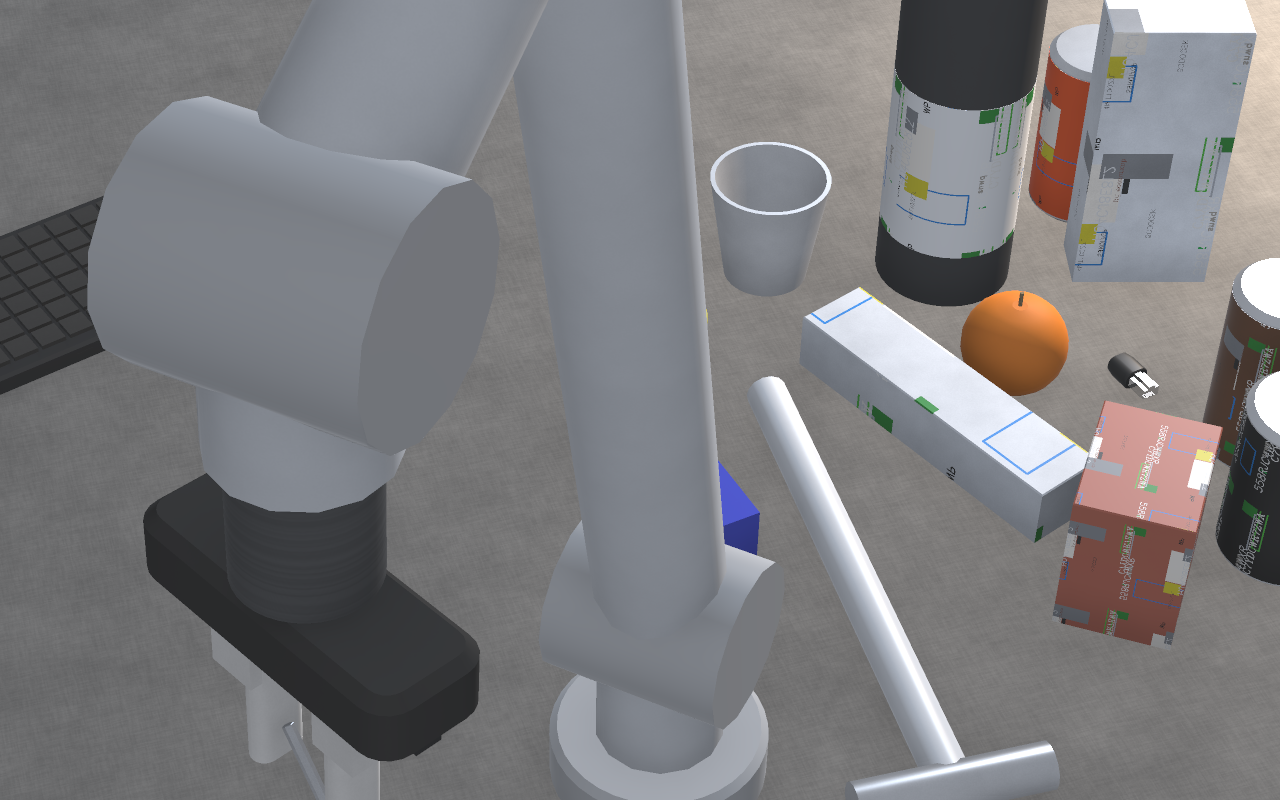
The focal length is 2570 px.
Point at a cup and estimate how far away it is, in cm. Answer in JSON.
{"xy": [778, 234], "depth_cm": 162.6}
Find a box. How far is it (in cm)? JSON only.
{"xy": [945, 412], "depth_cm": 153.1}
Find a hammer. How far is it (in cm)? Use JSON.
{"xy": [888, 638], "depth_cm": 141.3}
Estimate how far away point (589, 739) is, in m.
1.343
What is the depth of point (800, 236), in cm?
163.5
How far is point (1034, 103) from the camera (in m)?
1.837
